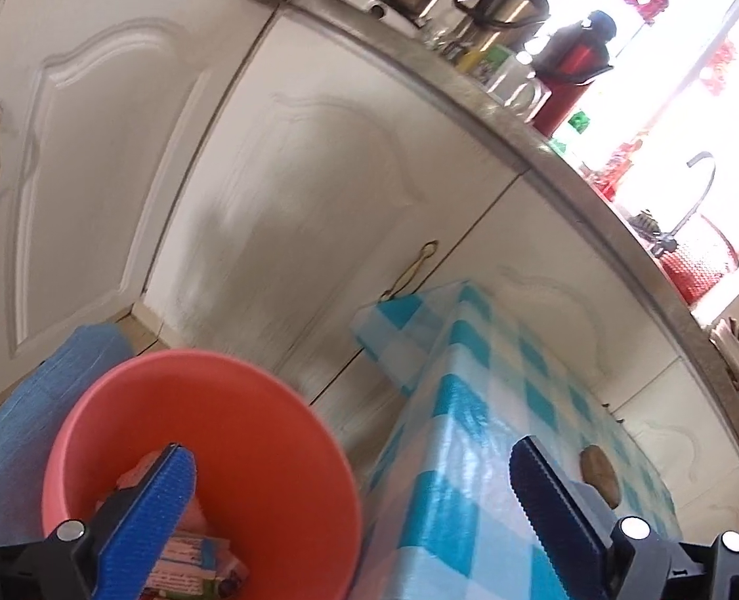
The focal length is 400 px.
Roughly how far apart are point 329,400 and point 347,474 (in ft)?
1.500

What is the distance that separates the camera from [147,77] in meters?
0.375

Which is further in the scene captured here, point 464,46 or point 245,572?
point 464,46

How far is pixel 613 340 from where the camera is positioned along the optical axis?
546 millimetres

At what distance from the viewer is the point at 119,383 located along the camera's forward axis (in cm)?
22.1

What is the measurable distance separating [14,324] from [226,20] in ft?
1.657

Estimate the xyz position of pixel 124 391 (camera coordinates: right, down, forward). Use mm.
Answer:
(-164, 59, 229)

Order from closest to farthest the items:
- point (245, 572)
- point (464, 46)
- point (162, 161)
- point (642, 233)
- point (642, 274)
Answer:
point (245, 572) < point (642, 274) < point (162, 161) < point (464, 46) < point (642, 233)

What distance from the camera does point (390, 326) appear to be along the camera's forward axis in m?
0.598

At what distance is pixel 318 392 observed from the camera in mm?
728

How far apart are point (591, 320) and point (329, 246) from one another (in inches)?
16.34

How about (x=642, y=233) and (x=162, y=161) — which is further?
(x=642, y=233)

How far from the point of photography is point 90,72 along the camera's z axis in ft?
0.948

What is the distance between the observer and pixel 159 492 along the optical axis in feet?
0.265

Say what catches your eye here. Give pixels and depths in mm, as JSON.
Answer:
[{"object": "pink bin", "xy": [240, 429], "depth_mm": 316}, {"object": "blue cloth", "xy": [29, 416], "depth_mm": 182}, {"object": "blue-and-white checked cloth", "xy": [489, 560], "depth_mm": 191}]

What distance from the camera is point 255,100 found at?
0.540 meters

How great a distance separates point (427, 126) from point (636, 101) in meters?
0.879

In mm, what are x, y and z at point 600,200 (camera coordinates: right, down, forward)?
(303, -135, 458)
